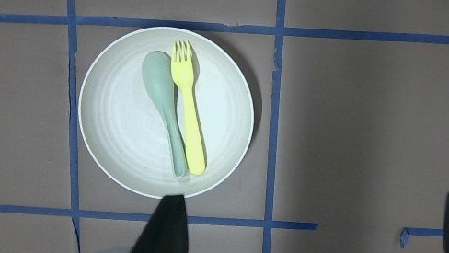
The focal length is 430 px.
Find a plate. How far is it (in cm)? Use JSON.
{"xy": [121, 125], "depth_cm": 51.2}
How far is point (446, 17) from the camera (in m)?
0.49
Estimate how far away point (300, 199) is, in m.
0.53
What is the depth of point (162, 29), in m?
0.48
